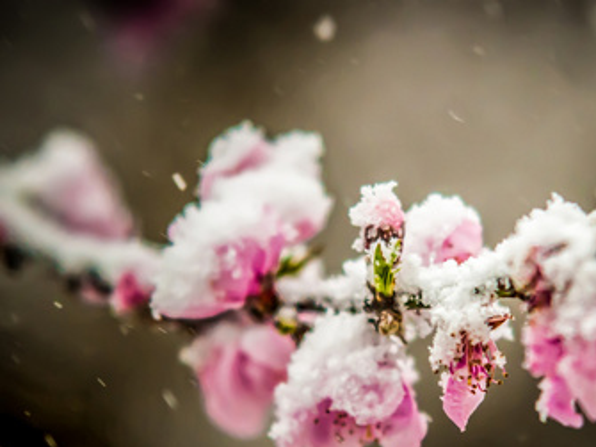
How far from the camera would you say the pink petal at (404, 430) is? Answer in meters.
0.164
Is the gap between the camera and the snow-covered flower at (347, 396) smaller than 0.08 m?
no
